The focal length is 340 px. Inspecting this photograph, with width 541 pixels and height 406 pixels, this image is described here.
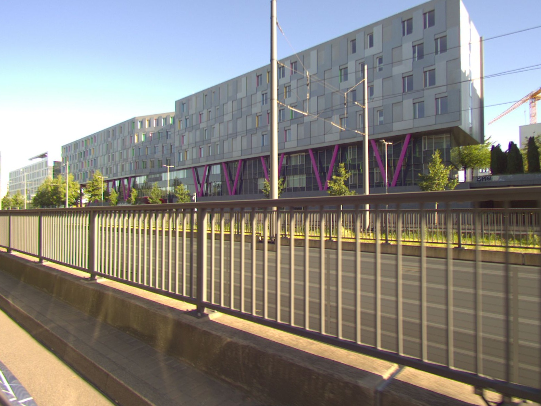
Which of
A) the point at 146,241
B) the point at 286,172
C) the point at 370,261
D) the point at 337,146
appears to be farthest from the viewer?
the point at 286,172

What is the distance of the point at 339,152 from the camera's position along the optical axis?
175 feet

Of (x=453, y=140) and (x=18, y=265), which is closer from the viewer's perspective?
(x=18, y=265)

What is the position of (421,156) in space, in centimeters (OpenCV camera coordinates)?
(2031, -604, 4568)

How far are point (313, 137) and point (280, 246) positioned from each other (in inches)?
1742

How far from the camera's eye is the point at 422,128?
143ft

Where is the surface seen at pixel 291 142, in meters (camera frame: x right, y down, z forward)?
(3.59, -10.03, 57.47)

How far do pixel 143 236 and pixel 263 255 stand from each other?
30.7 feet

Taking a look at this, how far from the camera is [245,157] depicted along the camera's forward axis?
212ft

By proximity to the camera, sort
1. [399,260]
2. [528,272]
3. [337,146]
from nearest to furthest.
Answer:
[528,272], [399,260], [337,146]

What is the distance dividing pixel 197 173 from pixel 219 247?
210 ft

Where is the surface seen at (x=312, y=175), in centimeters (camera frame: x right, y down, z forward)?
(707, -452, 5666)

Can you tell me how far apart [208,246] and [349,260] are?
22.8ft

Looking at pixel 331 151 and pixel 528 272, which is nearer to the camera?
pixel 528 272

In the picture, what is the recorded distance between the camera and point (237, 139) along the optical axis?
2613 inches

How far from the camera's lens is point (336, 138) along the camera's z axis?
51.7m

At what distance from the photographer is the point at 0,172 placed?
46523 millimetres

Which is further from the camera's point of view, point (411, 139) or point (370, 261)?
point (411, 139)

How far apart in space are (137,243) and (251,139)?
46793mm

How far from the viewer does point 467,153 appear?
59.3 metres

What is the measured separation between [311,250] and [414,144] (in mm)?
40368

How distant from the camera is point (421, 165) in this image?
4593cm

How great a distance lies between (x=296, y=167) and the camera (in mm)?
58549
